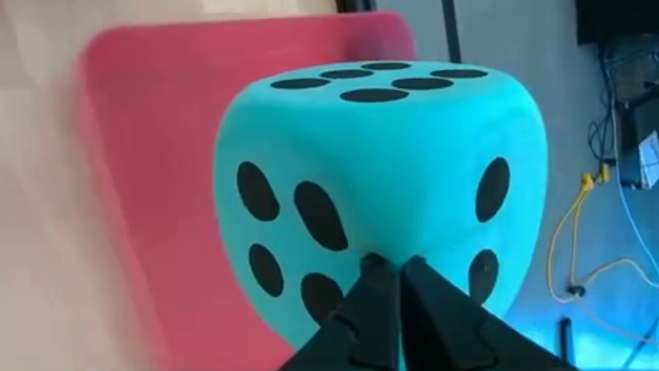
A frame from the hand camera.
**Question:** Determine whether the point at <645, 66> or the point at <467, 30> is closer to the camera.
**Answer:** I'd say the point at <467, 30>.

**Question:** Relative to the point at <495, 19>, how far back does the point at <622, 79> sit?
**Answer:** I'd say 0.82 m.

**Question:** How far is it from the point at <224, 320> over to the point at <334, 189>?
**Answer:** It comes to 0.20 m.

**Question:** Is the point at <649, 231> more in the foreground than the point at <224, 320>? Reply YES or NO.
**Answer:** NO

**Question:** Length of the straight line joining the point at <622, 79> and the point at <495, 19>?
**Answer:** My estimate is 1.38 m.

**Question:** what is distance of the point at <334, 189> to the camera
**Answer:** Depth: 0.11 m.

**Question:** How far are the point at <649, 231> and the point at <645, 66> from each other?
**Answer:** ~1.23 m

